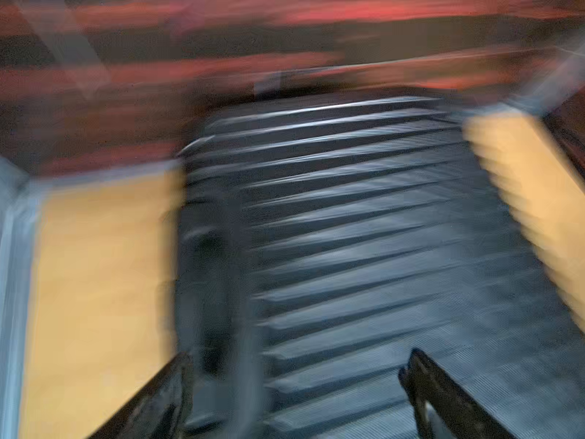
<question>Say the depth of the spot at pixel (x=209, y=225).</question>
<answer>220 millimeters.</answer>
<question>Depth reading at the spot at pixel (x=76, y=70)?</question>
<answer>297 millimeters.</answer>
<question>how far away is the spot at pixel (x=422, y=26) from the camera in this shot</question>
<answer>380 millimeters.</answer>
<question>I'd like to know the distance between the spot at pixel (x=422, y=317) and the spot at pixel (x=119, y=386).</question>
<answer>388 millimeters.</answer>
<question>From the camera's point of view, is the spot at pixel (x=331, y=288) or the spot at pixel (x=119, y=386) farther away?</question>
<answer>The spot at pixel (x=119, y=386).</answer>
